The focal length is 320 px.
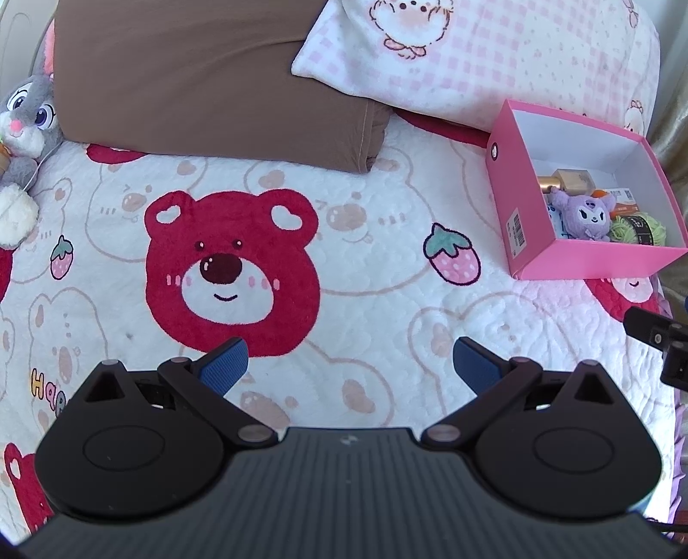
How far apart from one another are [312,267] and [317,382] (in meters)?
0.128

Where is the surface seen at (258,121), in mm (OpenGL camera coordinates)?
(-114, 184, -373)

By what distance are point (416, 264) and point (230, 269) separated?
0.215m

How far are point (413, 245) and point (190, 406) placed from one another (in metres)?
0.331

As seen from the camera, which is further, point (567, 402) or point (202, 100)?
point (202, 100)

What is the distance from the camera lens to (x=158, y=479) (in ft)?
0.135

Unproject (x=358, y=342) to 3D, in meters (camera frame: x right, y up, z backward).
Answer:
(0.012, -0.081, -0.326)

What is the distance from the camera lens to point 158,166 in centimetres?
41.8

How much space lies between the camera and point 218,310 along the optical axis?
339mm

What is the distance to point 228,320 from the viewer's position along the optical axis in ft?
1.096

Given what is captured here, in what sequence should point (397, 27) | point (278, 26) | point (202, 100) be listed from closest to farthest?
point (397, 27) < point (278, 26) < point (202, 100)

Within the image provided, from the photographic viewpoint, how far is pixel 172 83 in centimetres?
34.7

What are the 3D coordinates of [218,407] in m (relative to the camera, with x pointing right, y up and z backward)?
(-0.031, -0.035, -0.068)

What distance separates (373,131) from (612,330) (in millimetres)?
426

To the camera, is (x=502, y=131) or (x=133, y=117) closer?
(x=502, y=131)

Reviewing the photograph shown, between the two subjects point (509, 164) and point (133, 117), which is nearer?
point (509, 164)

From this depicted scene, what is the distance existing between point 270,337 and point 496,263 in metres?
0.274

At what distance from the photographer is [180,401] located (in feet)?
0.240

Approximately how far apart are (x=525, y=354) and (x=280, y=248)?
0.309m

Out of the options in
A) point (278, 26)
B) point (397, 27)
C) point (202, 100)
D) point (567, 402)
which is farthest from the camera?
point (202, 100)

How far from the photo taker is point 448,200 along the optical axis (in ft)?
1.288

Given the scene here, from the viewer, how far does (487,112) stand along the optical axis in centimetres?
37.8

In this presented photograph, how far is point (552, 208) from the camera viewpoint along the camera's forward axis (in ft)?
1.181
